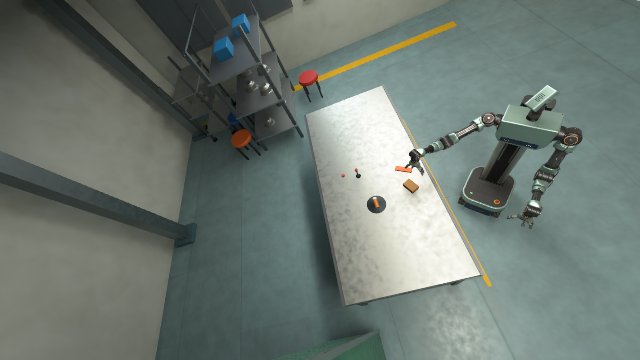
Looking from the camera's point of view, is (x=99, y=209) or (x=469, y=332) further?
(x=99, y=209)

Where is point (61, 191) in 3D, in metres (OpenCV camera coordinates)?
(-2.590, 0.115, 2.360)

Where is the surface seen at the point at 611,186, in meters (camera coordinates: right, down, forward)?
(2.983, 0.067, 2.410)

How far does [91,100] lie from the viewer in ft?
10.79

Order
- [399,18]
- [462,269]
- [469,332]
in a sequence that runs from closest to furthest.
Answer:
[462,269], [469,332], [399,18]

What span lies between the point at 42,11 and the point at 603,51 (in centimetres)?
738.5

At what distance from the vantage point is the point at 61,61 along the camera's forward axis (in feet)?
10.08

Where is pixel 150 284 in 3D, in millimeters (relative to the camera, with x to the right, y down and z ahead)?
(-2349, 1448, 3263)

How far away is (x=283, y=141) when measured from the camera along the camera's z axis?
4.20 meters

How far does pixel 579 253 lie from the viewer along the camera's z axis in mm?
2238

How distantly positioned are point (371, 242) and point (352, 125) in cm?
139.9

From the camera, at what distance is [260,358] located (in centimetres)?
264.9

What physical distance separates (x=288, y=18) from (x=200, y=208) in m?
3.81

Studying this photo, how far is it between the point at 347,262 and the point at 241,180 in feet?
8.71

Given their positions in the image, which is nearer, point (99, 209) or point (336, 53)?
point (99, 209)

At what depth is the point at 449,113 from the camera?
3418 mm

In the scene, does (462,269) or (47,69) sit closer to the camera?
(462,269)

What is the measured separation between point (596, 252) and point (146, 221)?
498.2 cm

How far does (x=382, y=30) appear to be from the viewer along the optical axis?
4865 millimetres

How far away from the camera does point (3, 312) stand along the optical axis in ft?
6.56

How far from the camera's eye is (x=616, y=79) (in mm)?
2912

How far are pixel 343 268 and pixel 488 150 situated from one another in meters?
2.43

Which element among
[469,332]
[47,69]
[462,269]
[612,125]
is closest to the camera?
[462,269]
